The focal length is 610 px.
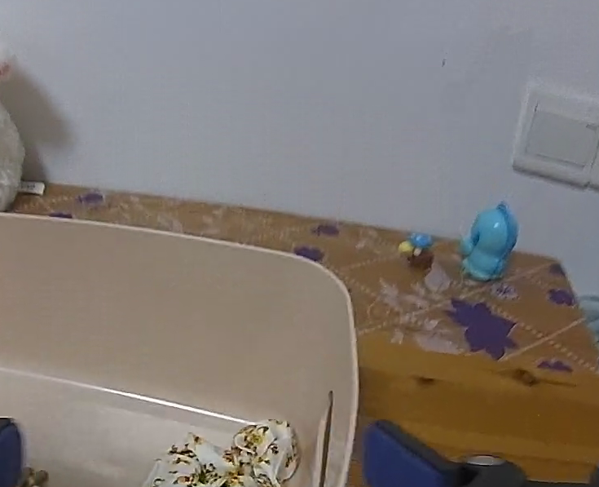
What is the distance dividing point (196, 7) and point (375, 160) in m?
0.229

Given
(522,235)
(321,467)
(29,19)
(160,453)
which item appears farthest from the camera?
(522,235)

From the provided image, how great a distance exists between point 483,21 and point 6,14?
480 millimetres

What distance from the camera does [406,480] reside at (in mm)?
118

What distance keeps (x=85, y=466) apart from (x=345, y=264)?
0.308 meters

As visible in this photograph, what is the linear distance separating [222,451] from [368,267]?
27.3cm

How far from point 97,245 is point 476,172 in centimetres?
40.6

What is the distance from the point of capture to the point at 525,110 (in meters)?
0.561

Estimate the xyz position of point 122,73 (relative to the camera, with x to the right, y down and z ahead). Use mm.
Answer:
(-175, -175, 583)

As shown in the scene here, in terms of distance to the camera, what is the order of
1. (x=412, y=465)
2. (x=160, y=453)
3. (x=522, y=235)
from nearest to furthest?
(x=412, y=465)
(x=160, y=453)
(x=522, y=235)

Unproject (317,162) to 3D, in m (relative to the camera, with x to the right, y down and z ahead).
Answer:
(0.019, -0.081, 0.611)

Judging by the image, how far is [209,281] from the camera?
1.079 ft

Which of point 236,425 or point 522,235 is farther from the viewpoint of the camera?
point 522,235

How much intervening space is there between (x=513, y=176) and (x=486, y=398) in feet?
0.875

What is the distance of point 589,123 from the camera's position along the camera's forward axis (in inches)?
21.86

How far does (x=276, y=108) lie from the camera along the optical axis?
0.589m

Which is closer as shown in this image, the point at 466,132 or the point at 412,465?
the point at 412,465

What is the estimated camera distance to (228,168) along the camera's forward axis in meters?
0.623

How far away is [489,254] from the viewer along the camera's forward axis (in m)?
0.549

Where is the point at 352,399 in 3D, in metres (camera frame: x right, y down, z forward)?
(0.021, 0.059, 0.227)

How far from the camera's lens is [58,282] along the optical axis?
0.340 meters

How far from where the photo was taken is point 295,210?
0.638 m

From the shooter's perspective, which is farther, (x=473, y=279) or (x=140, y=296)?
(x=473, y=279)
